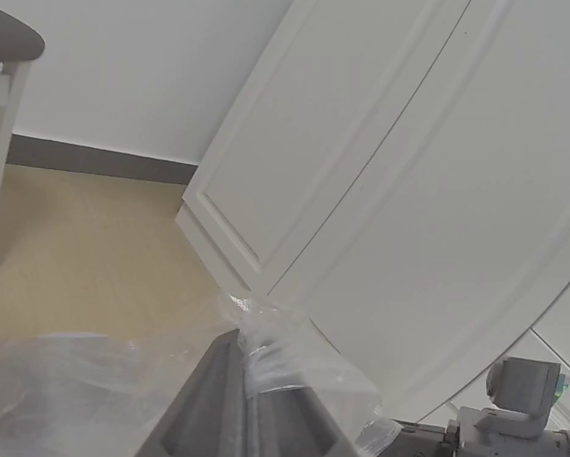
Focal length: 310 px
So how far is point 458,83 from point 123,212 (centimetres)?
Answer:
86.0
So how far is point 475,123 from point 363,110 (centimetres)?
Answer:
21.2
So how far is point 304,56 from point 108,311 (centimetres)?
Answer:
69.5
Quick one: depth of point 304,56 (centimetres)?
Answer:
64.9
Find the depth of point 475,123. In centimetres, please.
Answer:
47.1
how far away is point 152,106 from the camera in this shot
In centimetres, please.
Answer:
82.2
